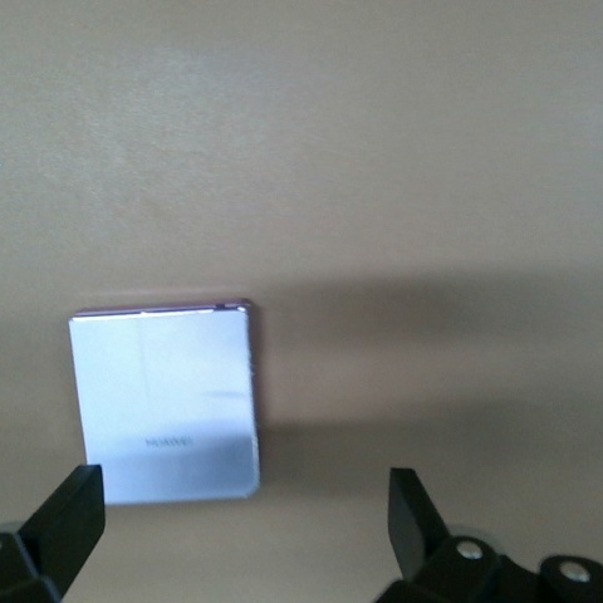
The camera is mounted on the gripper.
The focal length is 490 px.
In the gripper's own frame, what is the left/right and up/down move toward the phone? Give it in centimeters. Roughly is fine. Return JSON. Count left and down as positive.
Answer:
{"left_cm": 4, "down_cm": -3}
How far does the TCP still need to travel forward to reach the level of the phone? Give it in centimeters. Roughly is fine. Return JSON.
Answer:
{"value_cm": 5}
